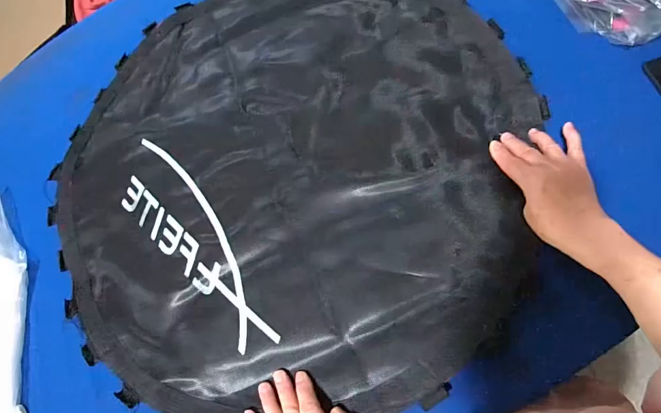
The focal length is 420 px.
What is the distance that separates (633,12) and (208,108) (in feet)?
2.180

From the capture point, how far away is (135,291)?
508mm

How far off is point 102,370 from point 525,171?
0.587 meters

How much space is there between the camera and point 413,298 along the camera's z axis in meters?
0.439

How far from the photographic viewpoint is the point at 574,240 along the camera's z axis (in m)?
0.377

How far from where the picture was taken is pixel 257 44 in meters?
0.643

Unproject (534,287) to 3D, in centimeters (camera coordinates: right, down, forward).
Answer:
(22.6, 9.5, 42.7)

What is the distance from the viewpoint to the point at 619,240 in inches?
13.80

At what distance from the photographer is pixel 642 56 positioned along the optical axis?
503 mm

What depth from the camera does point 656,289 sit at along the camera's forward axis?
309 millimetres

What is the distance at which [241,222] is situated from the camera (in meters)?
0.528

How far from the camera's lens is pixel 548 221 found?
0.393m

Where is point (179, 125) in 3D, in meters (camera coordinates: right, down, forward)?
(-0.234, -0.118, 0.604)

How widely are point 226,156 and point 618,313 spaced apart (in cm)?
55.4

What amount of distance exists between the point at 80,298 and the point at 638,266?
691 millimetres

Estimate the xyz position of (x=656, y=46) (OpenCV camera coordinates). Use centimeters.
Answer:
(53.1, -26.8, 50.4)

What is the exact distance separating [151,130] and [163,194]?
119 mm
